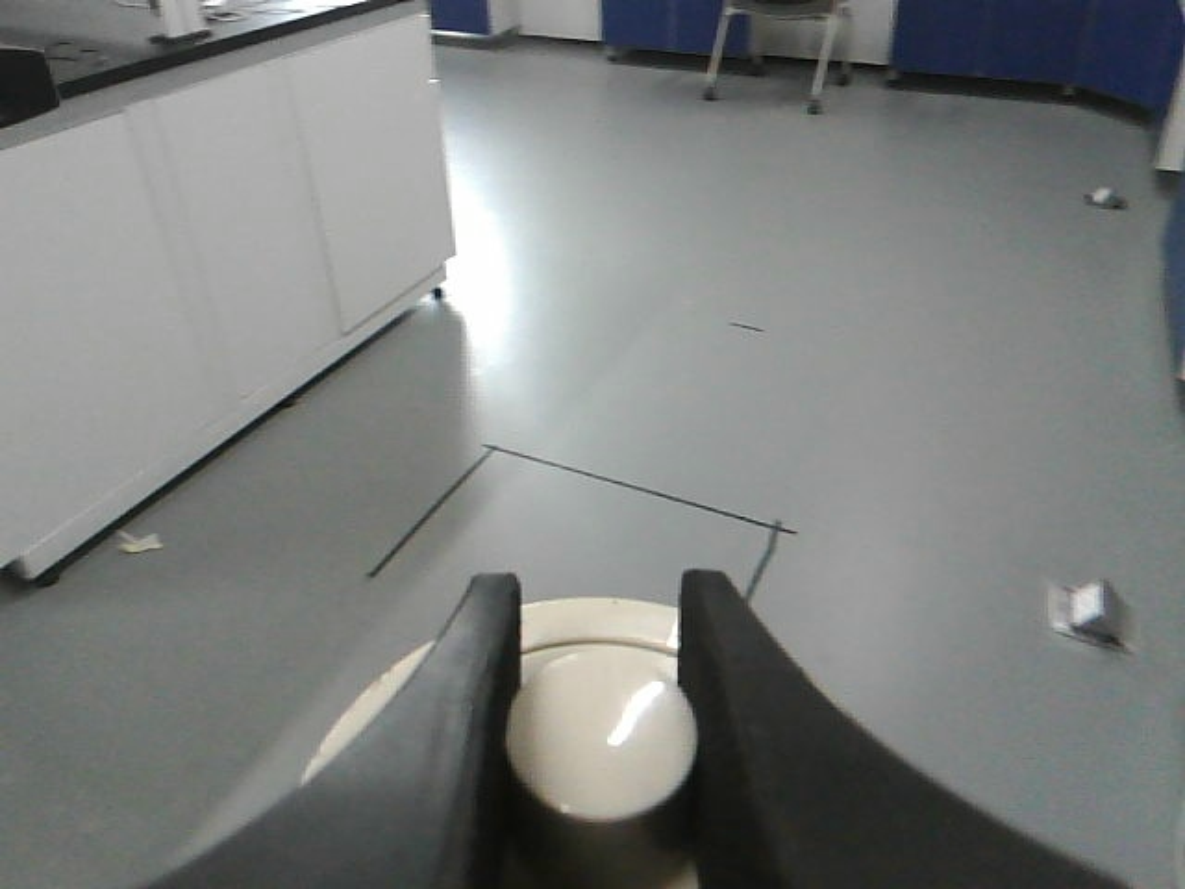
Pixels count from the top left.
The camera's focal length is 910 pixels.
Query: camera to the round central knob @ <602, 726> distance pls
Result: 97 mm
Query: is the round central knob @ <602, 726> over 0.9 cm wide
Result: yep
